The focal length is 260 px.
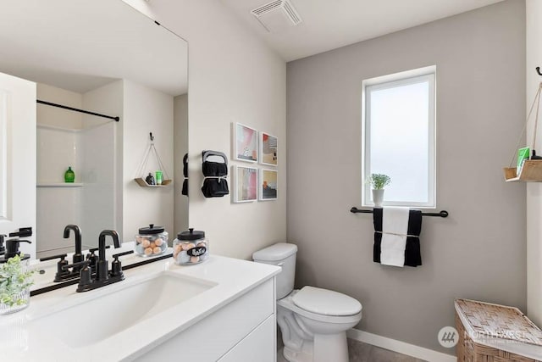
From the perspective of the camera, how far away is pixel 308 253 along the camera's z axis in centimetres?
230

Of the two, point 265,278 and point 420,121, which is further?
point 420,121

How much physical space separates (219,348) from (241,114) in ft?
4.67

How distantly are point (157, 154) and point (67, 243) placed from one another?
527 mm

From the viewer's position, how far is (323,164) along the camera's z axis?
2.24 meters

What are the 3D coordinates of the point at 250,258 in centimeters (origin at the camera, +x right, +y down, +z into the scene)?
(-15, 56, 191)

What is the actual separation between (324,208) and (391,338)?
1.07 metres

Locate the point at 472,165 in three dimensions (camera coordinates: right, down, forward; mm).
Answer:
(1334, -101, 1730)

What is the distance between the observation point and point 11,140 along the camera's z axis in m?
0.83

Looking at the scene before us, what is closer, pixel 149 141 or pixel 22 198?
pixel 22 198

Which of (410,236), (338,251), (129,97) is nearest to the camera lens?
(129,97)

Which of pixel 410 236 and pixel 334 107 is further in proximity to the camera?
pixel 334 107

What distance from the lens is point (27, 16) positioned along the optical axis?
896 millimetres

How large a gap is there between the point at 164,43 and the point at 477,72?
6.35 ft

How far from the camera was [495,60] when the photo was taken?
1.67 meters

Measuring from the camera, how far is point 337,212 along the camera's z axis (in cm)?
218

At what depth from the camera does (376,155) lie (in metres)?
2.16

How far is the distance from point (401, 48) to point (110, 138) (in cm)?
204

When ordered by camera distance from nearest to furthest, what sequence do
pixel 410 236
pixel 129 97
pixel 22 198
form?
pixel 22 198, pixel 129 97, pixel 410 236

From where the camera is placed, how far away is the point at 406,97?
2.06m

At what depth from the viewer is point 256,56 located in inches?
79.2

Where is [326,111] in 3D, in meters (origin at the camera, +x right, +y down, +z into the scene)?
(0.47, -0.59, 2.23)

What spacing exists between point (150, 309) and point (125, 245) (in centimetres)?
31
